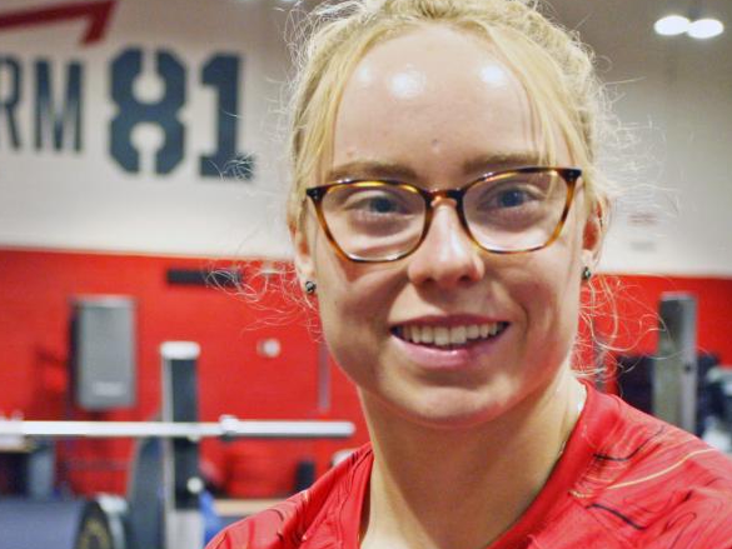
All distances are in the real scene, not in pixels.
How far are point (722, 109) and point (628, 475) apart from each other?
38.6ft

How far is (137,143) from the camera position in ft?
34.1

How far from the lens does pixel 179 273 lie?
1039 cm

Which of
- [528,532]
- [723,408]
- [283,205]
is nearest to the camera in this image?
[528,532]

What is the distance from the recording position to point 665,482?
0.96 m

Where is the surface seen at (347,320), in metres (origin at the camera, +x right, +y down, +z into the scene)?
(-0.02, 0.04, 1.01)

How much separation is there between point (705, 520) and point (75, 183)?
971 cm

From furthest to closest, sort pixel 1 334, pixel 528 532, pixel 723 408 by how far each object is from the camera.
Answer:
pixel 1 334 → pixel 723 408 → pixel 528 532

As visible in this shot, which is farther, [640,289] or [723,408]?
[723,408]

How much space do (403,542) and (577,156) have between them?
362 millimetres

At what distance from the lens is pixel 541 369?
3.22ft

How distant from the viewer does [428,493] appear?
107 centimetres

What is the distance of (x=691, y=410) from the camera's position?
320cm

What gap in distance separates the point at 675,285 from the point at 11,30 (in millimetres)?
6325

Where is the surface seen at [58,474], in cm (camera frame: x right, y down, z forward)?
(-251, 163, 1001)

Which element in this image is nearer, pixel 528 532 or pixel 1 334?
pixel 528 532

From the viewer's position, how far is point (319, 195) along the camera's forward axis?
1020 millimetres

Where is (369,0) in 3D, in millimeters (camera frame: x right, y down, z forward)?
(3, -238, 1096)

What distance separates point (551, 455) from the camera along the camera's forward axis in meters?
1.05

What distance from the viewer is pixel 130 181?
10385mm

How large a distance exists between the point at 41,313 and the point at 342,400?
267 centimetres

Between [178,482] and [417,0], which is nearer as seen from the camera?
[417,0]

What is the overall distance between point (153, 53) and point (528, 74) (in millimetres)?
9883
